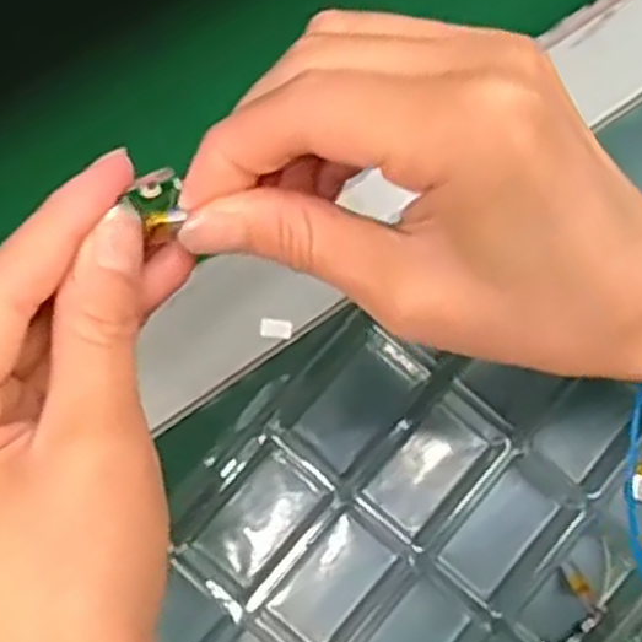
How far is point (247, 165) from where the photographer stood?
22.3 centimetres

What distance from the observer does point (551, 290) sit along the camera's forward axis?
212 millimetres

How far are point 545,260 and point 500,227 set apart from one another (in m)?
0.01

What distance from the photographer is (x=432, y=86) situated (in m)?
0.20

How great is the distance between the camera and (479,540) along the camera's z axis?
1.264ft

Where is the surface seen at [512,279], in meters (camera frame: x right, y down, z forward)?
(0.043, -0.009, 0.211)

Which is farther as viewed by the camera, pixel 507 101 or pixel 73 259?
pixel 73 259

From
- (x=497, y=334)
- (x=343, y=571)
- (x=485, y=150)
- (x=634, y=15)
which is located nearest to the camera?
(x=485, y=150)

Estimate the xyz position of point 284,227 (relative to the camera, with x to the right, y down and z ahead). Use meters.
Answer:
(-0.009, -0.022, 0.228)

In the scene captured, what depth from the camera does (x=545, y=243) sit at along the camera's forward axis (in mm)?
206

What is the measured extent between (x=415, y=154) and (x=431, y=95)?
0.01 meters

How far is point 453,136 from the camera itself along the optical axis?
19.6 centimetres

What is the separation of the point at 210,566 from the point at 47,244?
0.612 ft

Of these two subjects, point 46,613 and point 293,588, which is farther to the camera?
point 293,588

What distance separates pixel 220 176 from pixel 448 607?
21.5 centimetres

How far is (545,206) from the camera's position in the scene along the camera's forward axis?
0.20m

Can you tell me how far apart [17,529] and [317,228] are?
0.309ft

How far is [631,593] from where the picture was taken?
365mm

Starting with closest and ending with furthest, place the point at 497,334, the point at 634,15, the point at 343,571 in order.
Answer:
1. the point at 497,334
2. the point at 343,571
3. the point at 634,15

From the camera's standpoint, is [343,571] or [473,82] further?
[343,571]

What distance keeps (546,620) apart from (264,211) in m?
0.22

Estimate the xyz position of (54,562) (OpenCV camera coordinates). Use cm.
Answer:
(-5.7, 5.2, 20.7)

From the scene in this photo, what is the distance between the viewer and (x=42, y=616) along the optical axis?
0.21 metres
